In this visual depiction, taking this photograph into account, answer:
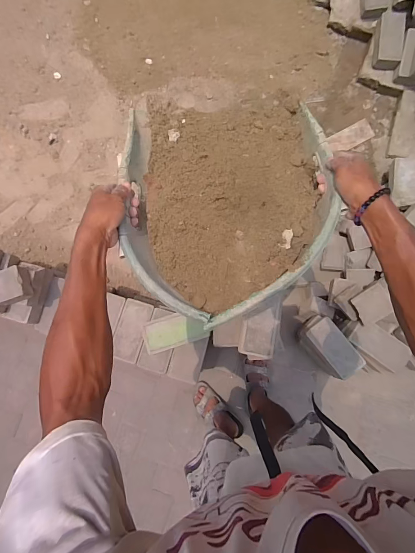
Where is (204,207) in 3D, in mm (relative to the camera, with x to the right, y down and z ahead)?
(-4, -104, 467)

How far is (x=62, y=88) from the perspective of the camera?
59.05 inches

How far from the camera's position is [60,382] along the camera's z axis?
1.183 ft

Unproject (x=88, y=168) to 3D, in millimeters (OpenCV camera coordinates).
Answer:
(-562, -511, 1477)

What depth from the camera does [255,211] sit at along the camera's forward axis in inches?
18.15

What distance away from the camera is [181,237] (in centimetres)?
49.2

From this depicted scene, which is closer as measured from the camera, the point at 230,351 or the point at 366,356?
the point at 366,356

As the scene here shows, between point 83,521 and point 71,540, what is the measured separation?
1.4 centimetres

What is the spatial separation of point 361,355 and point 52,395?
1.02 m

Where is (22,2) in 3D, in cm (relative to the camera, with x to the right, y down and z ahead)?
(-88.7, -132.0, 150.3)

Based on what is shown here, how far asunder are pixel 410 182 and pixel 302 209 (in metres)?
1.01

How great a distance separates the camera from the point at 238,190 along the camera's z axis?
46.7cm

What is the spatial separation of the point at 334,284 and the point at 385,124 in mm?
834

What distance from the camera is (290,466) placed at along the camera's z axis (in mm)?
603

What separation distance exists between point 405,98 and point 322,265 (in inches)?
33.01

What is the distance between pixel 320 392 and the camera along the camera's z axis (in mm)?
1266

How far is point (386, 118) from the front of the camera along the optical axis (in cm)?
142.1

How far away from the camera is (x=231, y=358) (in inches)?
50.56

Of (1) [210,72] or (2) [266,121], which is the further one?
(1) [210,72]

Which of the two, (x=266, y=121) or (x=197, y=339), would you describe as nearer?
(x=266, y=121)

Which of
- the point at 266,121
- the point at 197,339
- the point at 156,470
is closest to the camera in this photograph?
the point at 266,121

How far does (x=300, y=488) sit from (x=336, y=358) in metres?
0.89

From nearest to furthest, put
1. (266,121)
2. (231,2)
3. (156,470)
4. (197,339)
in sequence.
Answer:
(266,121) → (197,339) → (156,470) → (231,2)
